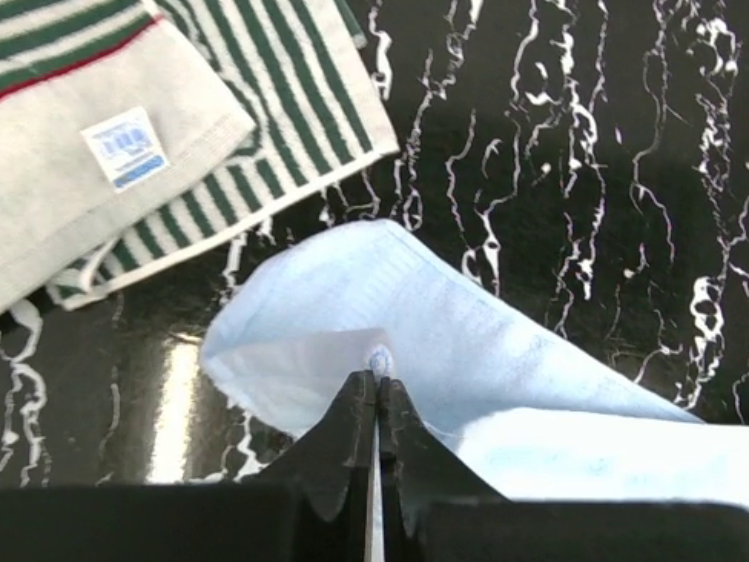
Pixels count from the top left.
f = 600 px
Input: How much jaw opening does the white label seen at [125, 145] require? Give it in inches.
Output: Maybe 1.3in.
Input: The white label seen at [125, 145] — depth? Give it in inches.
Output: Close to 12.9in.
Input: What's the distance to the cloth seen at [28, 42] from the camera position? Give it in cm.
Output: I'd say 31.8cm.
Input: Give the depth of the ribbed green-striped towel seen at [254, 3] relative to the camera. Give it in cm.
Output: Approximately 36.3cm.
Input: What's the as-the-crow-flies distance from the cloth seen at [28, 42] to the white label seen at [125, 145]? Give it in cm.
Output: That's roughly 7.3cm.
